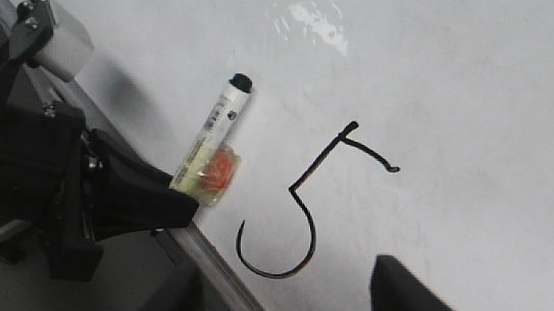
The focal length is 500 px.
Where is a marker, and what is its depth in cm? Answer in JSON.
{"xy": [202, 176], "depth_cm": 32.8}
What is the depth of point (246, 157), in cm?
33.4
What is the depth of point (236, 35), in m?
0.34
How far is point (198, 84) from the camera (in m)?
0.35
